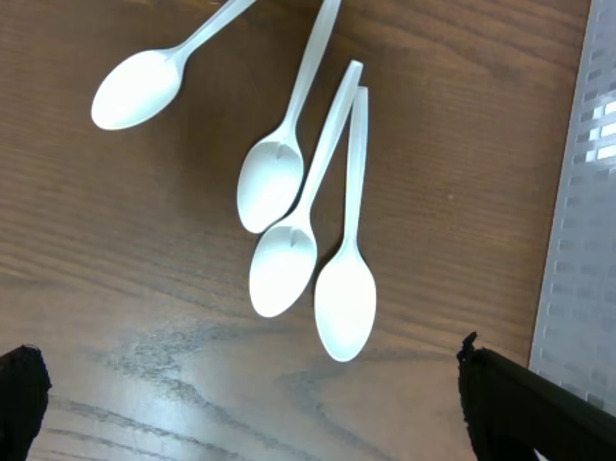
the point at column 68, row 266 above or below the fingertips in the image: above
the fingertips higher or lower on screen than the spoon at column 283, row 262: lower
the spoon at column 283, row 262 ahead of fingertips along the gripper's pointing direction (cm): 16.1
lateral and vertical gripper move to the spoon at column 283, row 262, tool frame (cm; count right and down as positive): [2.2, 7.4]
